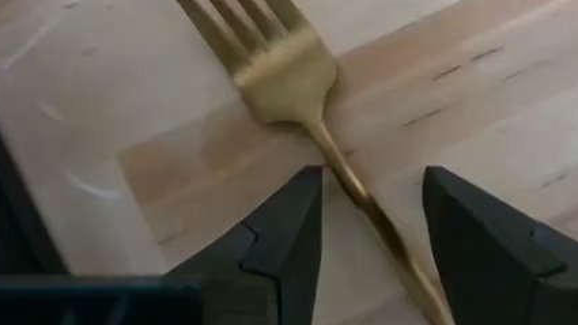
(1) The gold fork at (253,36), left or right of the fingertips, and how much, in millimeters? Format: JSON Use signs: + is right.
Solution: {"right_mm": -30}
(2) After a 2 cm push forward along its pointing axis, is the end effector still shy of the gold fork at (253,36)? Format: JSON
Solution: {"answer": false}
